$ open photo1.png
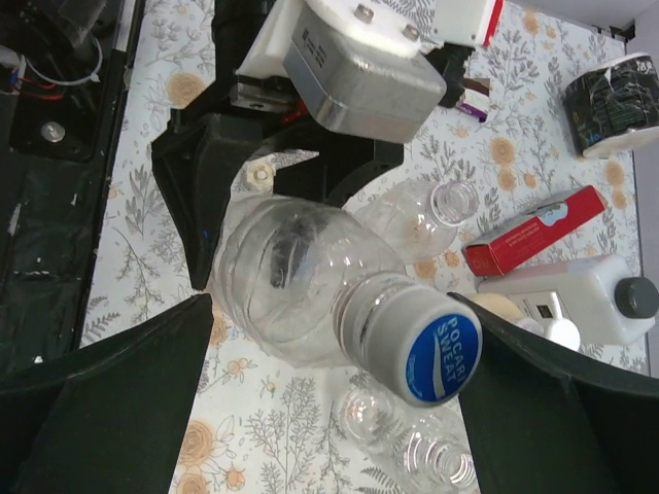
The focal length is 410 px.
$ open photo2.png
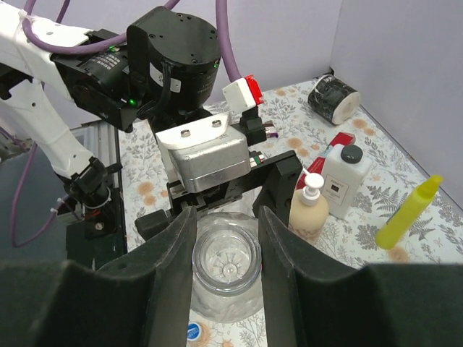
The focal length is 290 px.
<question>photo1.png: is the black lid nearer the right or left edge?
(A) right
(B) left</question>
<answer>A</answer>
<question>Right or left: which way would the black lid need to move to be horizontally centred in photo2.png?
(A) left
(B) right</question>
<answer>A</answer>
